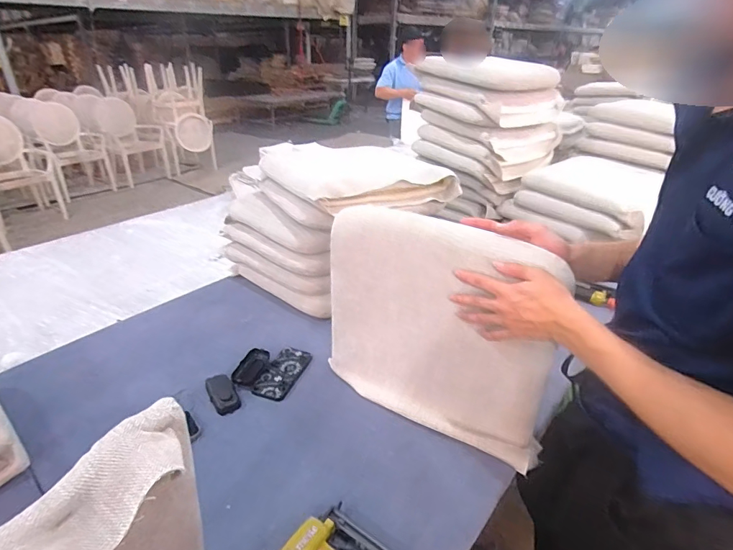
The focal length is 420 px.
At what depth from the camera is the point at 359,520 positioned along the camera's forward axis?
663mm

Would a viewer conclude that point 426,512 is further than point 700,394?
Yes

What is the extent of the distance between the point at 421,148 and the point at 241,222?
970 millimetres

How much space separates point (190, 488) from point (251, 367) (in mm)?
598

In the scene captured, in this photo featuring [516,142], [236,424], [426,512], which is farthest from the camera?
[516,142]

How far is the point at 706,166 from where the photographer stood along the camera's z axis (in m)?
0.470

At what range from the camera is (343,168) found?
1.105 meters

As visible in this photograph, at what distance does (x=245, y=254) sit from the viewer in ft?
4.416

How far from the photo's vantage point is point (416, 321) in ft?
2.651

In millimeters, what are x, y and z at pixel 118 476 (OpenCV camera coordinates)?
(-178, 144, 292)

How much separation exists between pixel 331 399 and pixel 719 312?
2.198 feet

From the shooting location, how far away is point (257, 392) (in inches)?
35.98

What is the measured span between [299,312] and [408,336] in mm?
495

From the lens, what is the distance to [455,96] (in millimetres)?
1759

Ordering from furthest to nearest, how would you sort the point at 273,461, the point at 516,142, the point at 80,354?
the point at 516,142 > the point at 80,354 > the point at 273,461

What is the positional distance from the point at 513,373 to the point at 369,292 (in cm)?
29.8

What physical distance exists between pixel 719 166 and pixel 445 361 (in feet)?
1.621

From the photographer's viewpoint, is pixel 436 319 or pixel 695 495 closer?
pixel 695 495

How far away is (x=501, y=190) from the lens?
1763 millimetres

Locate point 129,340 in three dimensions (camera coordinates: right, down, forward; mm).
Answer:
(-627, 173, 1082)

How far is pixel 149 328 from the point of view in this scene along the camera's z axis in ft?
3.719

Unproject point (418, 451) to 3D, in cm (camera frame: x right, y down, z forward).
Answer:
(9.6, 33.5, 80.5)

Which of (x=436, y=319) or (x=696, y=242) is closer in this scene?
(x=696, y=242)
